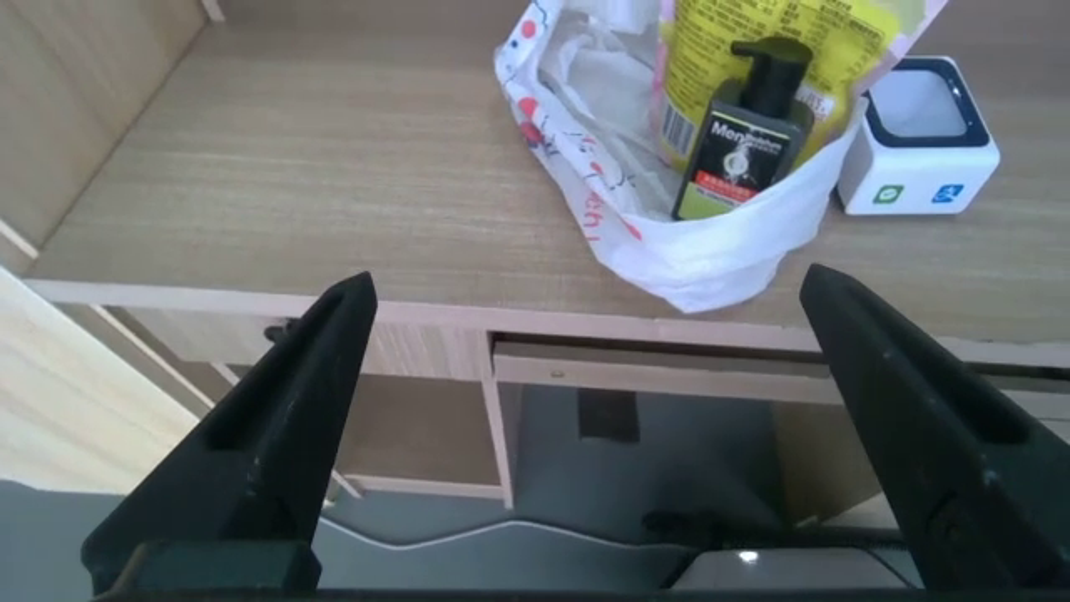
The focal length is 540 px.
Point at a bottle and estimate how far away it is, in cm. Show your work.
Position in the image: (759, 122)
Edge pixels: (706, 118), (798, 152)
Size in pixels = sqrt((798 - 706)**2 + (152 - 118)**2) = 98 px
Physical size ~ 6.0 cm
Depth = focal length * physical size / size in pixels = 540 * 6.0 / 98 = 33.1 cm
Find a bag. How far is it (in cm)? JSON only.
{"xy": [577, 56], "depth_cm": 51.5}
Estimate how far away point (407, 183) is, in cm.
43.3
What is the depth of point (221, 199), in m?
0.418
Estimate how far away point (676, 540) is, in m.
0.977
